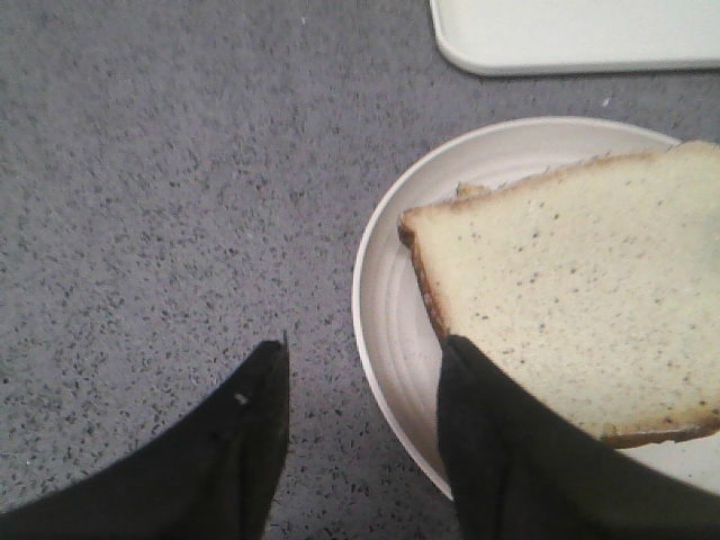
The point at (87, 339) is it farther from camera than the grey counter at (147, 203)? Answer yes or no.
No.
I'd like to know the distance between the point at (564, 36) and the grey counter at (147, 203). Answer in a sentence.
The Euclidean distance from the point at (564, 36) to the grey counter at (147, 203) measures 26.4 centimetres.
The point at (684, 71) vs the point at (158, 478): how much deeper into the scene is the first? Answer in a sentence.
The range offset of the point at (684, 71) beyond the point at (158, 478) is 25.8 centimetres.
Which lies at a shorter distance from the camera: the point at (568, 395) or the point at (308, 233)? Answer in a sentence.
Measured from the camera, the closer of the point at (568, 395) and the point at (308, 233) is the point at (568, 395).
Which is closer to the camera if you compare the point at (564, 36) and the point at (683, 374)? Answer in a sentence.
For the point at (564, 36) versus the point at (683, 374), closer to the camera is the point at (683, 374).
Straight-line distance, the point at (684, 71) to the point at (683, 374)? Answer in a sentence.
A straight line from the point at (684, 71) to the point at (683, 374) would be 21.8 centimetres long.
